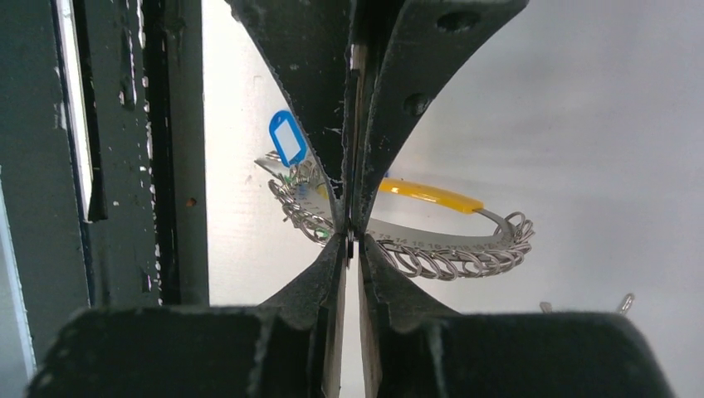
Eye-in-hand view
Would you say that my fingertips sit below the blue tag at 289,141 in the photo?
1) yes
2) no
1)
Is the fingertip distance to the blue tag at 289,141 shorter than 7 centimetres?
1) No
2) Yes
1)
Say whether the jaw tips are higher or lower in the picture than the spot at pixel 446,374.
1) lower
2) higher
2)
